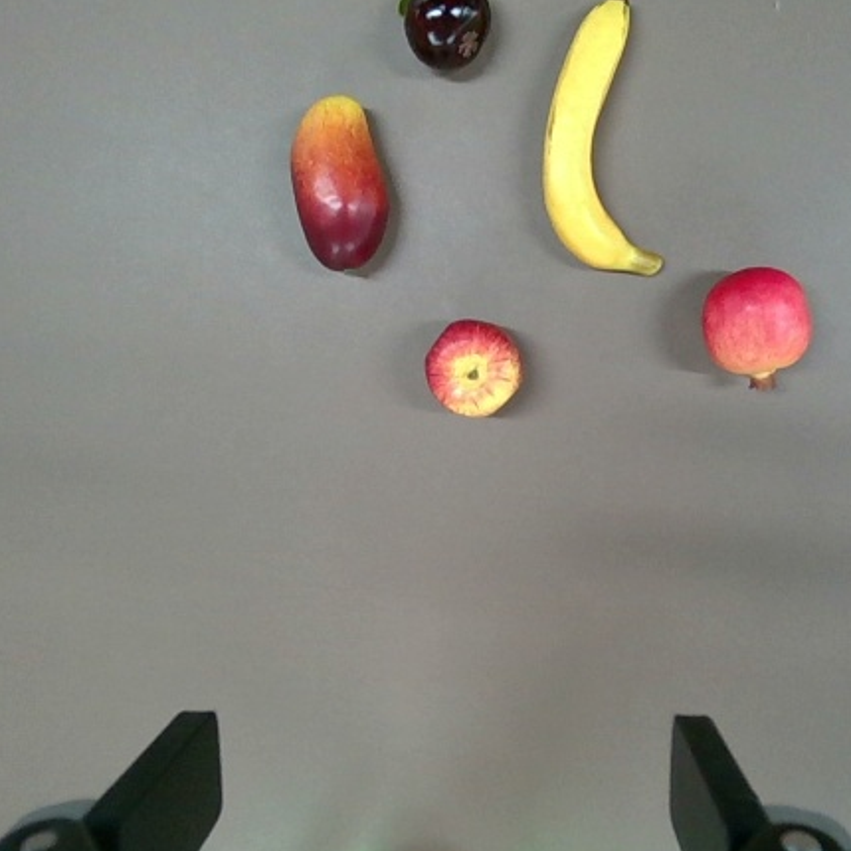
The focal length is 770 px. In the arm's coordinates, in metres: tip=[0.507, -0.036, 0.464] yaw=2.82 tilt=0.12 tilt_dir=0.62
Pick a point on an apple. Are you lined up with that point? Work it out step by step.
Apple: pixel (475, 359)
Where the gripper would land: (520, 437)
Error right in the picture ≈ -0.028 m
Error up in the picture ≈ 0.066 m
Picture right, in the arm's axes = (cos(yaw), sin(yaw)) = (cos(2.82), sin(2.82)) = (-0.949, 0.316)
Picture up, in the arm's axes = (-sin(yaw), cos(yaw)) = (-0.316, -0.949)
Move = error right · picture right + error up · picture up = -0.028 · (-0.949, 0.316) + 0.066 · (-0.316, -0.949) = (0.006, -0.071) m
New position = tip + move = (0.507, -0.036) + (0.006, -0.071) = (0.513, -0.107) m
Distance to move = √(0.006² + (-0.071)²) = 0.071 m
Lined up (within 0.02 m)? 0.071 ≥ 0.02, so no
